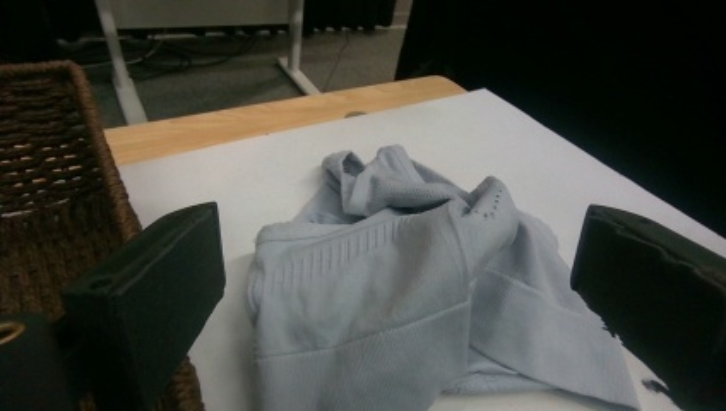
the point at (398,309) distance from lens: 0.208 m
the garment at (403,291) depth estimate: 0.213 m
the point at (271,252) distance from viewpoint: 0.247 m
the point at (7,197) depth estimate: 0.271 m
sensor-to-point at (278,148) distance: 0.413 m
